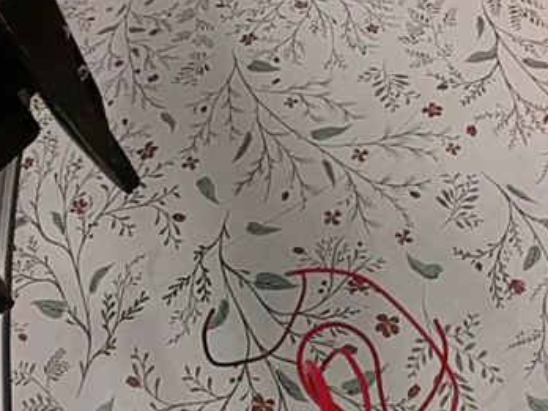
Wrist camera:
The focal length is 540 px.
[request] How far does the camera sit from the point at (232, 241)? Use mm. A rough figure will do. Digits only.
[reply] 396
[request] The point at (317, 35) is further than the point at (150, 255) by how much? Use mm. A rough figure will do. Digits only.
[reply] 118
[request] I want to know how far the point at (104, 74) is from the camera. Use mm. A rough figure will do. Digits only.
[reply] 541
